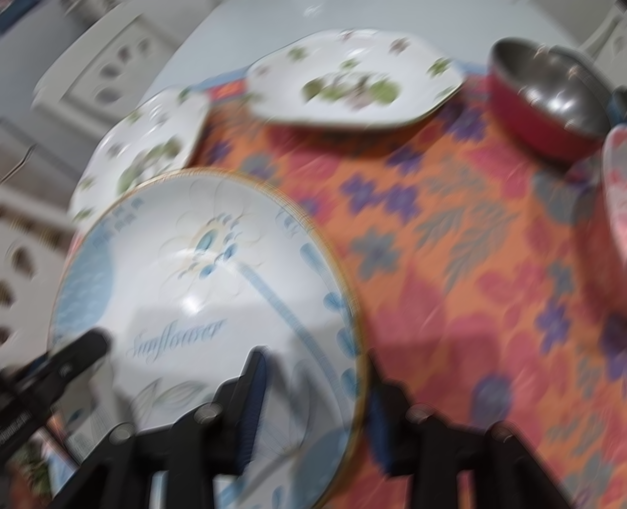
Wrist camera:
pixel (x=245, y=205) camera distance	13.4 cm
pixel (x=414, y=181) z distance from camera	19.6 cm
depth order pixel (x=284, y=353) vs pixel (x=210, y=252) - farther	Pixel (x=210, y=252)
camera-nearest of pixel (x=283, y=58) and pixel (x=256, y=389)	Pixel (x=256, y=389)
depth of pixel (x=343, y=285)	10.4 cm
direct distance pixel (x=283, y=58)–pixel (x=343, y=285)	27.1 cm
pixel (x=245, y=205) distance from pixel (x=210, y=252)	3.3 cm
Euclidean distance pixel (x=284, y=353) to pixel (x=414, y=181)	14.9 cm
